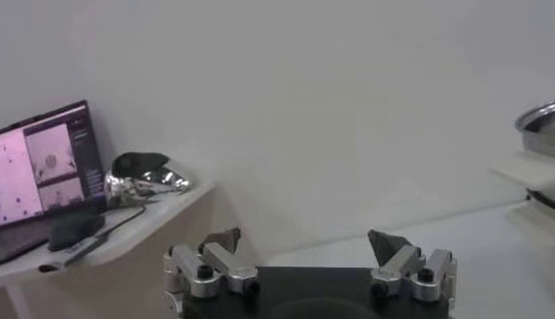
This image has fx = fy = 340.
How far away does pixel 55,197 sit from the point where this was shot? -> It's roughly 32.8 inches from the lens.
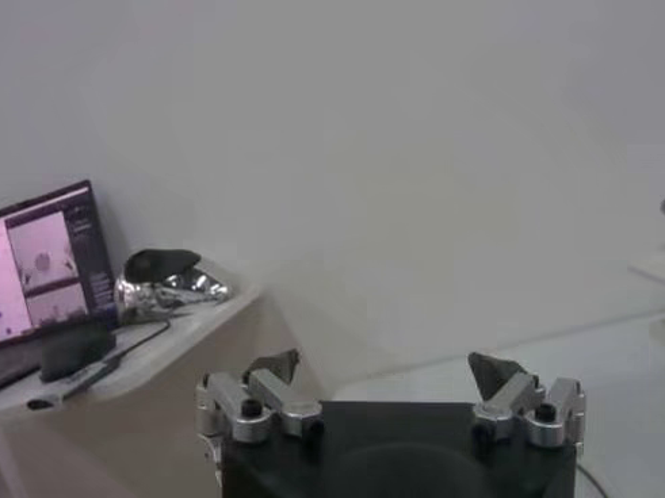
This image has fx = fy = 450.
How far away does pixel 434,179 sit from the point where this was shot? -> It's roughly 26.7 inches from the lens.
